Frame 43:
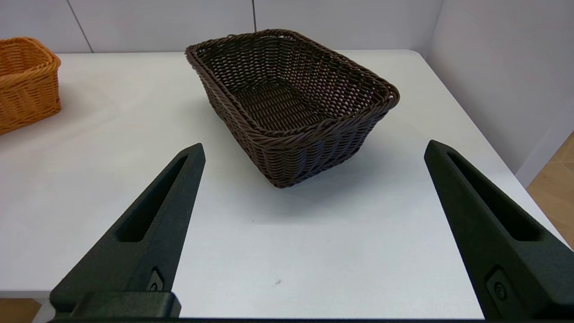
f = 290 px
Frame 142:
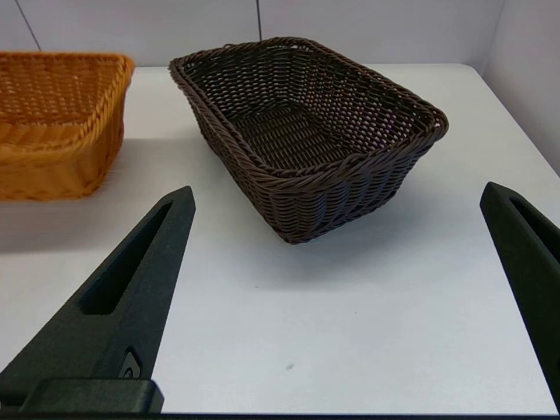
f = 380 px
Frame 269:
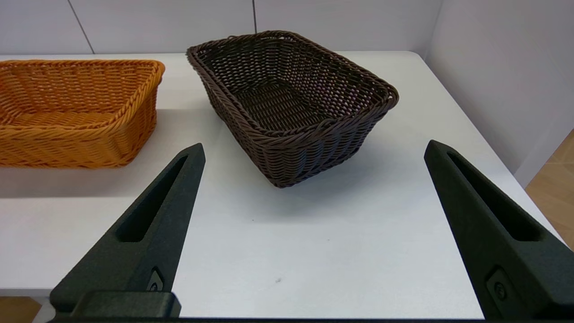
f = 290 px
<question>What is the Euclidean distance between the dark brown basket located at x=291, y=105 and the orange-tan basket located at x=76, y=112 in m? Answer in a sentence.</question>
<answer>My estimate is 0.374 m.</answer>
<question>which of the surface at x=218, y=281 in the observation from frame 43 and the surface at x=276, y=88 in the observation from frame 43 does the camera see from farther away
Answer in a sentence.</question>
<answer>I'd go with the surface at x=276, y=88 in the observation from frame 43.</answer>
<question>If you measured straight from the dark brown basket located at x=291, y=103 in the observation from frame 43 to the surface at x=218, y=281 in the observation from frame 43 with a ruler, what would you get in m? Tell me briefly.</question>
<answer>~0.321 m</answer>
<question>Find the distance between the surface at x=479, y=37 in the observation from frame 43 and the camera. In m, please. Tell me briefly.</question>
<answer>About 0.489 m from the camera.</answer>
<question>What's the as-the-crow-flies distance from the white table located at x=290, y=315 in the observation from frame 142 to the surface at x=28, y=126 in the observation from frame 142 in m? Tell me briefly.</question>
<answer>Around 0.459 m.</answer>
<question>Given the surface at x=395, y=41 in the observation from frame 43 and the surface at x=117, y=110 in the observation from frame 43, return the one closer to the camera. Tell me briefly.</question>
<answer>Closer: the surface at x=117, y=110 in the observation from frame 43</answer>
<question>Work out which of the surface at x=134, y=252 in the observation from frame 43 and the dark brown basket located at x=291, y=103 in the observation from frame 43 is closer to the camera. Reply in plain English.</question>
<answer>Looks like the surface at x=134, y=252 in the observation from frame 43.</answer>
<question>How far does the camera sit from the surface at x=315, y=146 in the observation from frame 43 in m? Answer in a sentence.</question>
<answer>The surface at x=315, y=146 in the observation from frame 43 sits about 0.319 m away.</answer>
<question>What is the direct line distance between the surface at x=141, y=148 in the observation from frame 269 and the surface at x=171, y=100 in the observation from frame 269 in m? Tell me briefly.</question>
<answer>About 0.146 m, straight-line.</answer>
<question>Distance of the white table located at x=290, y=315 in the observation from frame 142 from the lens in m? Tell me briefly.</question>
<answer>Approximately 0.304 m.</answer>
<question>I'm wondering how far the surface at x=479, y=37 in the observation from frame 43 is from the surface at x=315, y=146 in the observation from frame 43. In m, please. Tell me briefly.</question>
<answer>Estimated: 0.394 m.</answer>
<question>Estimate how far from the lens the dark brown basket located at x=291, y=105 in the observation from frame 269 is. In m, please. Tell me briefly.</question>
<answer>Roughly 0.496 m from the viewpoint.</answer>
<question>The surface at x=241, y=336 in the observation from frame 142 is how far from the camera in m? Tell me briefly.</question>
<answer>Estimated at 0.292 m.</answer>
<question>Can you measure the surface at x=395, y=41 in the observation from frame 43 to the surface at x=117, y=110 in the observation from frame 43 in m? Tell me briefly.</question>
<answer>Somewhere around 0.617 m.</answer>
